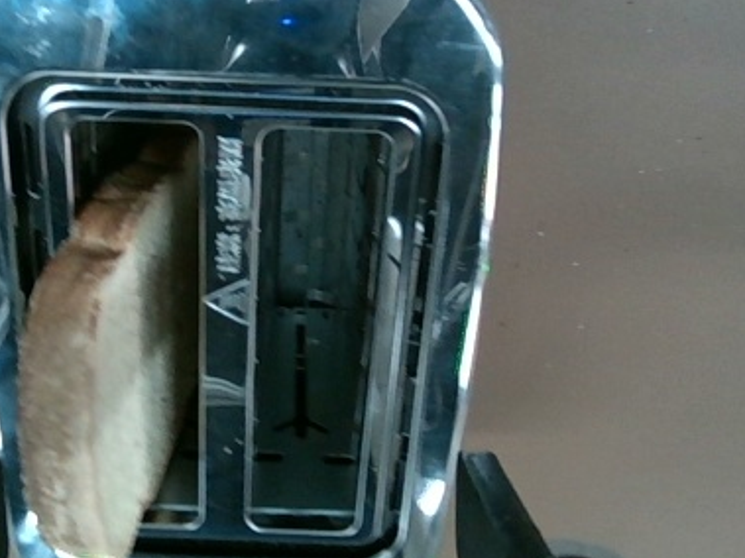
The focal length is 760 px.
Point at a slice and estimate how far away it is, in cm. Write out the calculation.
Position in the image: (109, 348)
Edge pixels: (109, 177), (109, 557)
Size in pixels = 557 - 177 = 380 px
Real size ≈ 10.7 cm
Depth = focal length * real size / size in pixels = 760 * 10.7 / 380 = 21.4 cm
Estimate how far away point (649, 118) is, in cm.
38.6
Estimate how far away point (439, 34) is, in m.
0.192
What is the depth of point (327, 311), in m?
0.244
